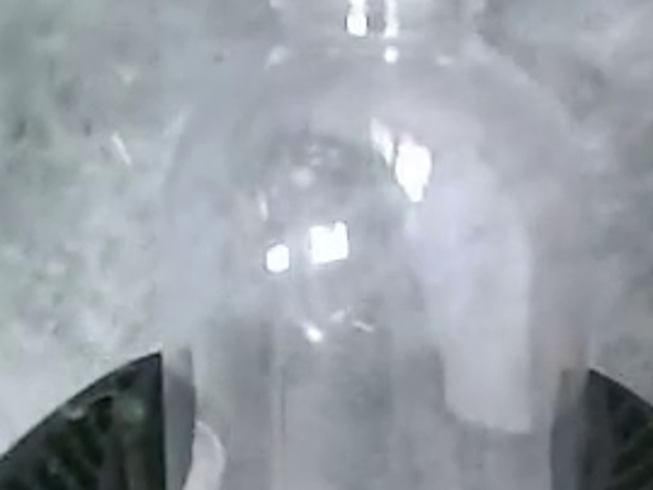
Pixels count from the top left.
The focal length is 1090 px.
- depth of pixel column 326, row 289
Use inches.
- I'd estimate 4.7 in.
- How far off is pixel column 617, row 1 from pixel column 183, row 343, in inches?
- Just about 2.4 in.
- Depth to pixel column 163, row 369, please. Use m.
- Somewhere near 0.123 m.
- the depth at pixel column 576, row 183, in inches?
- It's 4.8 in away.
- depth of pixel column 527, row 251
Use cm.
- Roughly 12.0 cm.
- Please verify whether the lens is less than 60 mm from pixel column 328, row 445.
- No.
